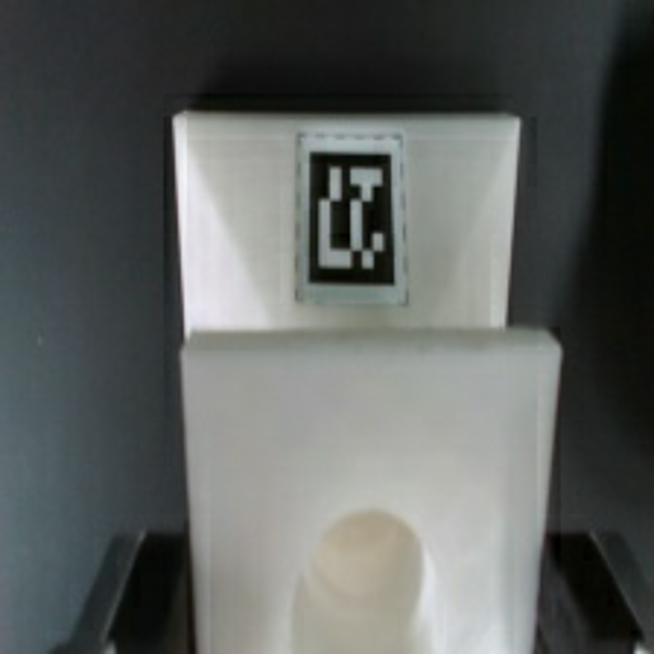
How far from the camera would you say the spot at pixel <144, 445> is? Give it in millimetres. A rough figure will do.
137

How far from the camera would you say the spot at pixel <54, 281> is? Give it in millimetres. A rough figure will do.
128

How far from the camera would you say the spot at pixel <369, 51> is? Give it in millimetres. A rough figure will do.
122

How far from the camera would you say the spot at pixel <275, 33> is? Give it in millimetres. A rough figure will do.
120

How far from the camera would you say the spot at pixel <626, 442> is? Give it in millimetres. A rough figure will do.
144

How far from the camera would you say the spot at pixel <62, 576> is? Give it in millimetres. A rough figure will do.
143

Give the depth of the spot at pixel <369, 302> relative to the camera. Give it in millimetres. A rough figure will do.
98

